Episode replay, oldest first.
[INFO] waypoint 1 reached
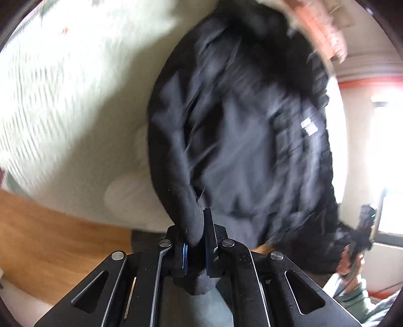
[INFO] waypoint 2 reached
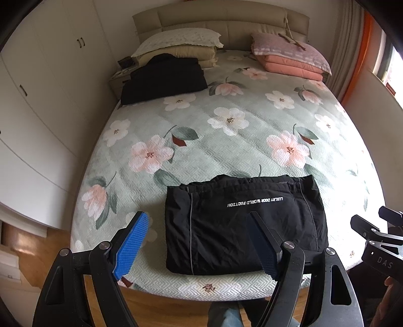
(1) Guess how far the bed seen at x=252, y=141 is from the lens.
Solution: 0.665 meters
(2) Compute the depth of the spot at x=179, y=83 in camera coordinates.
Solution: 0.880 meters
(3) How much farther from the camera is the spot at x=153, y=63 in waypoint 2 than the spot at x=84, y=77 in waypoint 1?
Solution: 0.829 meters
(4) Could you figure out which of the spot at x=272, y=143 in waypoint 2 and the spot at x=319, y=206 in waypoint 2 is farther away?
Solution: the spot at x=272, y=143 in waypoint 2
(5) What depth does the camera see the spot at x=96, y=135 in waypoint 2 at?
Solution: 1.505 meters
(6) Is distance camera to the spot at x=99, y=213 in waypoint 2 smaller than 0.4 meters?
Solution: no
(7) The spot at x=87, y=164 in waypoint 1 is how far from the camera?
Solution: 0.141 meters
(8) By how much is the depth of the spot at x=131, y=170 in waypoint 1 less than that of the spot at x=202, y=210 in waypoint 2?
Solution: 0.292 meters
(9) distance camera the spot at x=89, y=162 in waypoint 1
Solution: 0.142 meters
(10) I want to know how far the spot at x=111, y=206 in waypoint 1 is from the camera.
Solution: 0.161 meters
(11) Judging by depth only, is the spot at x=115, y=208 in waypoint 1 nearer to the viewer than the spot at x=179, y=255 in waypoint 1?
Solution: no
